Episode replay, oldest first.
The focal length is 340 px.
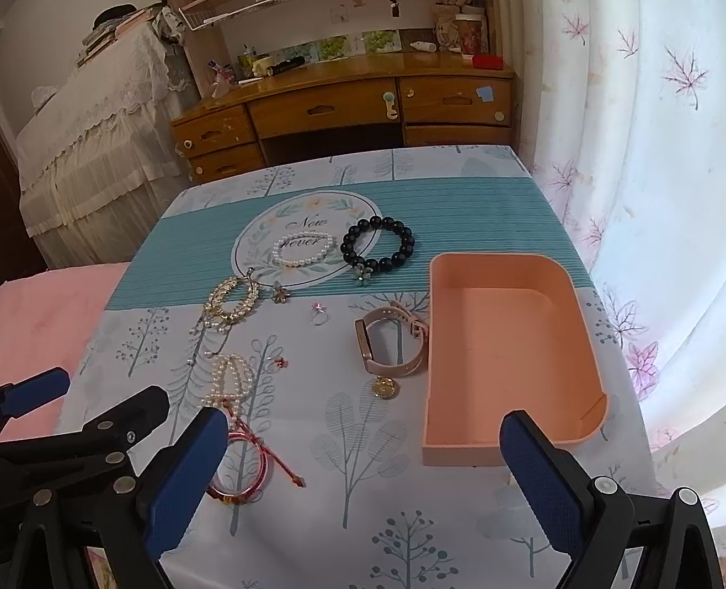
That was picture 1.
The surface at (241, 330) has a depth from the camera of 0.34m.
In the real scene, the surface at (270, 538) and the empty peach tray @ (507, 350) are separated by 0.25m, point to point.
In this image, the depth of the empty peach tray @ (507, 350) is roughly 0.27m.
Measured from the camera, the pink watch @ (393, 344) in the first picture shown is 0.30m away.
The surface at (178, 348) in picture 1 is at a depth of 0.34m.
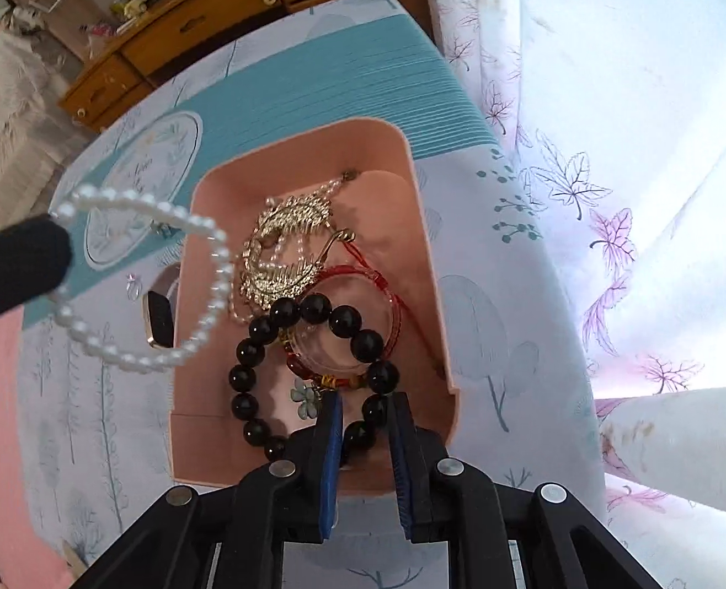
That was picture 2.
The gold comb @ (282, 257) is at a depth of 0.20m.
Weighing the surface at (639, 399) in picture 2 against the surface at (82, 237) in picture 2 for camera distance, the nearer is the surface at (639, 399) in picture 2.
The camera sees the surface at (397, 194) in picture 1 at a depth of 0.47m.
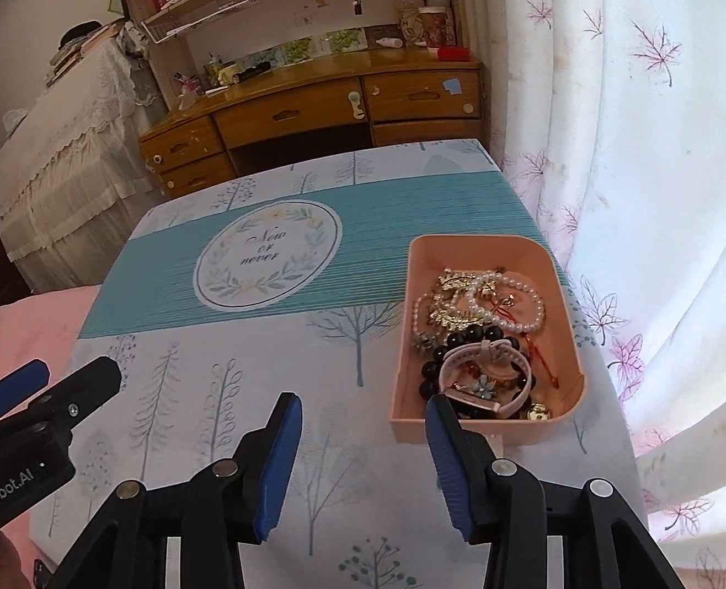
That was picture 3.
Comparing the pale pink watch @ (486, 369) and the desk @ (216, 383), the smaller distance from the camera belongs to the pale pink watch.
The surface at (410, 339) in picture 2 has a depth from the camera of 0.16m.
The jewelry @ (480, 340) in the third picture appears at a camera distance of 0.25m.
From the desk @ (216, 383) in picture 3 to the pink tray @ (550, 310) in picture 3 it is 0.31m.
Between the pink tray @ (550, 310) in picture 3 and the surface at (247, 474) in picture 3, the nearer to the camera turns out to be the surface at (247, 474) in picture 3.
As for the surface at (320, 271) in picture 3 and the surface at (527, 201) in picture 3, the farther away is the surface at (527, 201) in picture 3.
